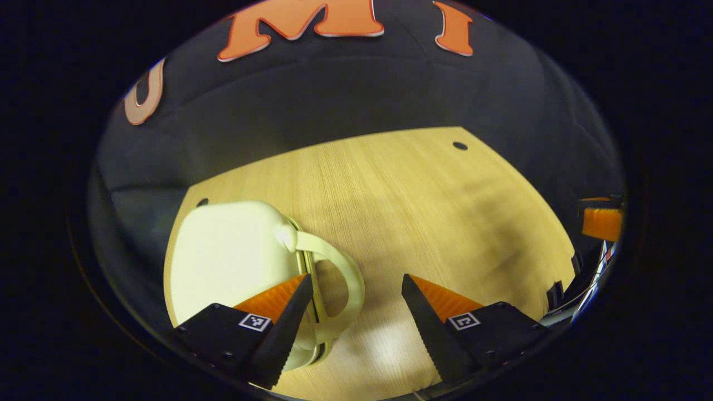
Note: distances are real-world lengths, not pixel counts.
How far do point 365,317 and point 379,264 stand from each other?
11.4 centimetres

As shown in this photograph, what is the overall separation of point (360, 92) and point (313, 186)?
304 millimetres

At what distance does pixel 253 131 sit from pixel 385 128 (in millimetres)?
391

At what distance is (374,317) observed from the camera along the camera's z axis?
0.239 metres

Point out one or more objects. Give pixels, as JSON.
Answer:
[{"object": "small cream suitcase", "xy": [228, 250]}]

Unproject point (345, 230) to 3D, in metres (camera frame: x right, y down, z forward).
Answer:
(-0.021, 0.060, 0.355)

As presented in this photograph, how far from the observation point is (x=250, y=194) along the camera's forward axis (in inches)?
17.32

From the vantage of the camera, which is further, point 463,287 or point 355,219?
point 355,219

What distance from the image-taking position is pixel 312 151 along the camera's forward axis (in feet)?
1.753

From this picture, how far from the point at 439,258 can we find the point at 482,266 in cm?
10.2

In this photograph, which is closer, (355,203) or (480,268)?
(480,268)

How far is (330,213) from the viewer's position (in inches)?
15.13

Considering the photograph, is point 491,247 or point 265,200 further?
point 265,200

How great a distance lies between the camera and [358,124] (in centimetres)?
47.3

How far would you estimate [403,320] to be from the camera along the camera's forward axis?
0.231 meters

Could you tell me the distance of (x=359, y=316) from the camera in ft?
0.791

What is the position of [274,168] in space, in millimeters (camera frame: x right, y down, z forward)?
(-249, -124, 500)

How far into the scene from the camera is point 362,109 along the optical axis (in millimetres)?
423
